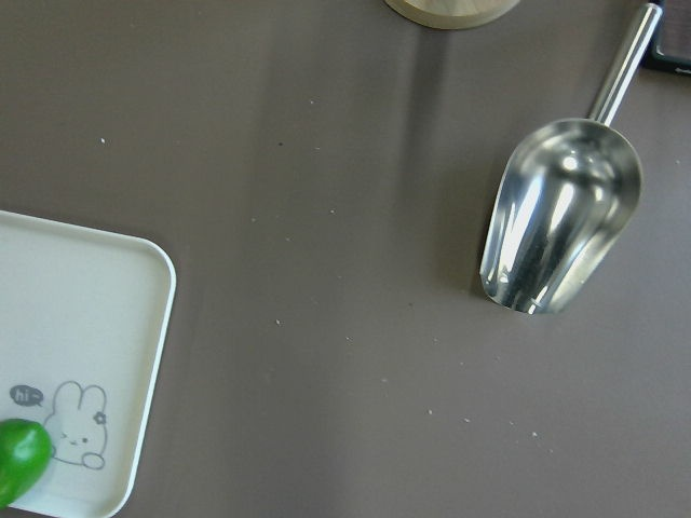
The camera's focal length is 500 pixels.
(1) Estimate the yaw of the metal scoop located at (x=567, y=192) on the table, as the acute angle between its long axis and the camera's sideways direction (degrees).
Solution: 70
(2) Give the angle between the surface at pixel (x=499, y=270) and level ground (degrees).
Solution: 15
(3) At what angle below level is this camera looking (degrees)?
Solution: 85
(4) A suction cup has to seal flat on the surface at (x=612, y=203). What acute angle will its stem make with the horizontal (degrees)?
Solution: 69
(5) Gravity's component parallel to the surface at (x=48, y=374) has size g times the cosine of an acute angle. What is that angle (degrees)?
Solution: 90
